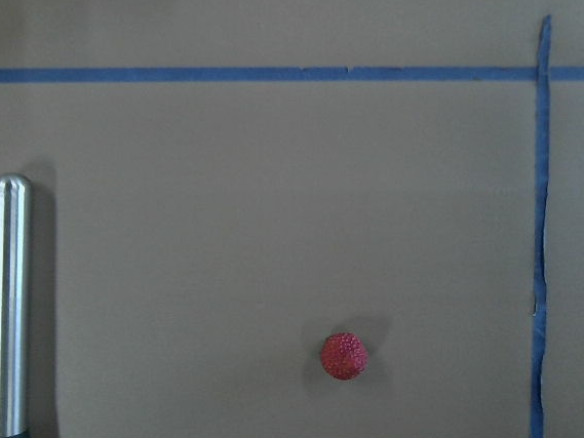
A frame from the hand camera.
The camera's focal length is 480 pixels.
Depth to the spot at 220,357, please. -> It's roughly 33.1 centimetres from the lens.
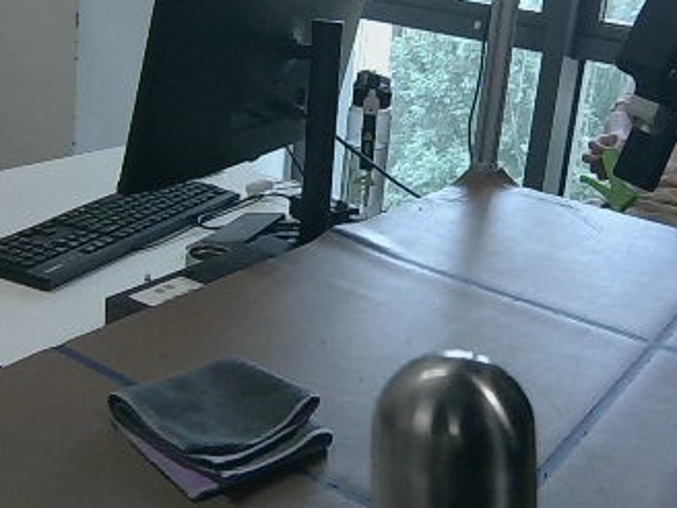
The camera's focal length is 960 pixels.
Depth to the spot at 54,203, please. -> It's roughly 146.8 centimetres from the lens.
